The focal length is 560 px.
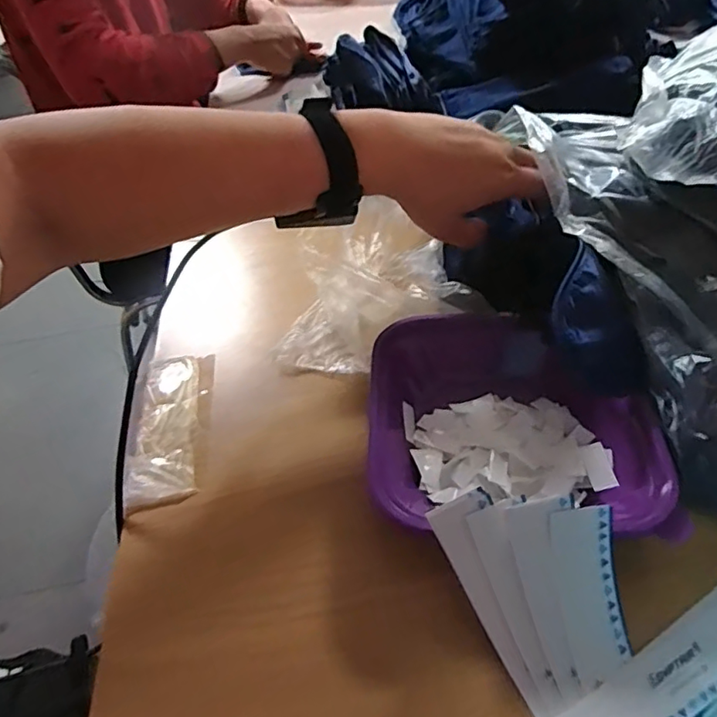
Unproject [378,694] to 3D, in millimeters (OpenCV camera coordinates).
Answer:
(11, 179, 299)

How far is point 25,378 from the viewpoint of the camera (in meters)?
1.529

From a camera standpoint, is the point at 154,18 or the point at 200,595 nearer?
the point at 200,595

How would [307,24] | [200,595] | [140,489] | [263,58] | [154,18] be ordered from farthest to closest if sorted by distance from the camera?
[307,24] > [154,18] > [263,58] > [140,489] > [200,595]

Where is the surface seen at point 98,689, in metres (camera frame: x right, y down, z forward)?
(-0.144, 0.183, 0.310)

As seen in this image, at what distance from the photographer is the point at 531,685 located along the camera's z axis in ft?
0.963

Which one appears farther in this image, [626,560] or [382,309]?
[382,309]

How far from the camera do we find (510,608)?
306 millimetres

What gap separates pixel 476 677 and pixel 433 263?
1.136 feet

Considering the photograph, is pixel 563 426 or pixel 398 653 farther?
pixel 563 426

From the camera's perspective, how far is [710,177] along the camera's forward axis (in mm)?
345

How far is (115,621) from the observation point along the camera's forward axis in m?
0.338

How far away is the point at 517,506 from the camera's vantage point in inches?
12.16

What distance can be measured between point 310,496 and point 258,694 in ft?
0.397

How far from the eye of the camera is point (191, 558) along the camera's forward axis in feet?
1.194

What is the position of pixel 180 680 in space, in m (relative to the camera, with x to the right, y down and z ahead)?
(-0.099, 0.179, 0.313)

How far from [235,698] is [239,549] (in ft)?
0.282

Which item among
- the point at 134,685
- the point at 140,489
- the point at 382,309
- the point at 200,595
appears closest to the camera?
the point at 134,685

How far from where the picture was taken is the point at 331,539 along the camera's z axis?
36.3 centimetres

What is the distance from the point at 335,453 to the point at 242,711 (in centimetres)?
16.7

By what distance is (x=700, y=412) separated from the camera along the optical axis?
340 millimetres

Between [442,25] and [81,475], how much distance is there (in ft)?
4.062

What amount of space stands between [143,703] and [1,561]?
1.112 meters
